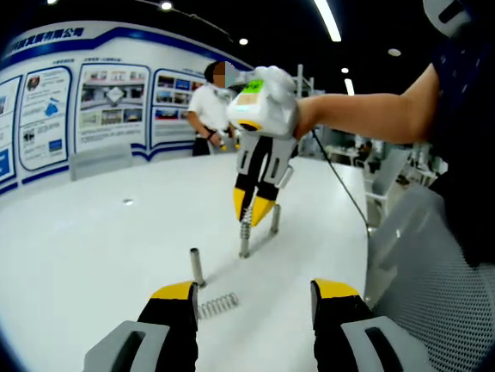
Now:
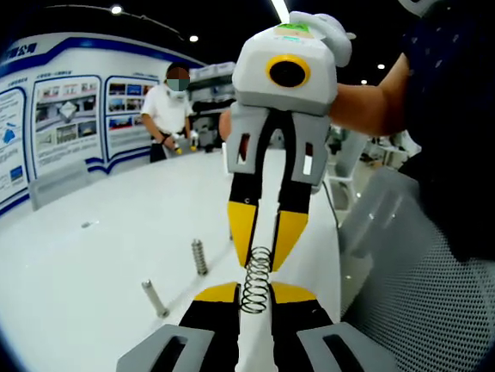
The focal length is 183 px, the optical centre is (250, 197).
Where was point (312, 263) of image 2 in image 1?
[342, 265]
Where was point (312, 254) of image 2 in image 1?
[343, 257]
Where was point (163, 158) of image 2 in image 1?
[207, 153]
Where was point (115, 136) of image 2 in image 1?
[160, 126]
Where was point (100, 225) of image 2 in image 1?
[140, 203]
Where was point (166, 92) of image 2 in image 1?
[213, 91]
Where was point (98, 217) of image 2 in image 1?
[138, 195]
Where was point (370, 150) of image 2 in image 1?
[408, 173]
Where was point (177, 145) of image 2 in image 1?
[222, 142]
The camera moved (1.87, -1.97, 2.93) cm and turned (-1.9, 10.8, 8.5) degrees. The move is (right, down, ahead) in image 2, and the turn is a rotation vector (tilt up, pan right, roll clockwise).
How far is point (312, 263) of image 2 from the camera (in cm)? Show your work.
In image 1: (342, 265)
Lens distortion: too large to triangulate
Depth by eye ≈ 26.7 cm
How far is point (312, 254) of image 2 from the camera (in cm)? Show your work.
In image 1: (343, 257)
Lens distortion: too large to triangulate
Depth by eye ≈ 29.0 cm
